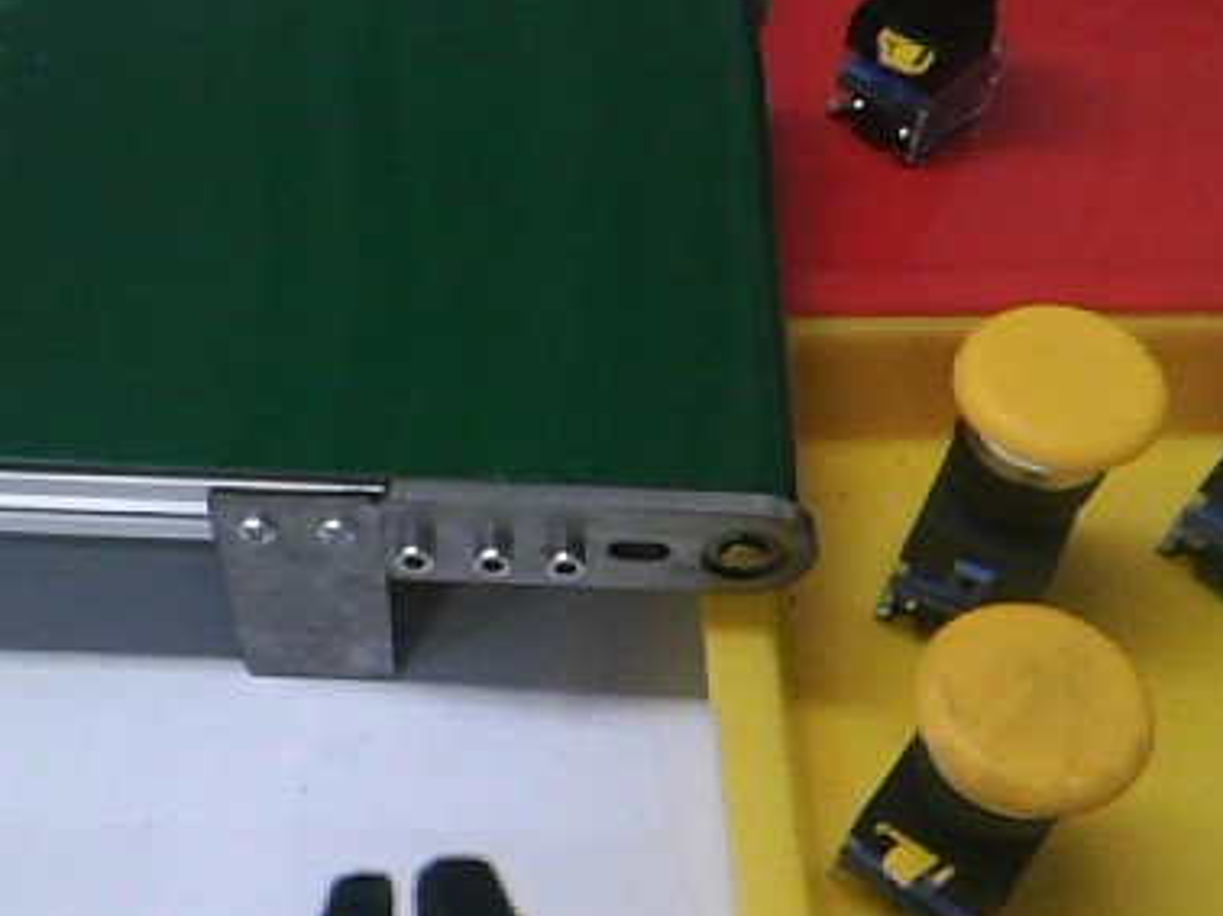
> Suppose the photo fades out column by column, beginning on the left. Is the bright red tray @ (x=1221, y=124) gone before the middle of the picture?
no
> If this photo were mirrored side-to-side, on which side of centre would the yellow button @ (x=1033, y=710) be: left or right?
left
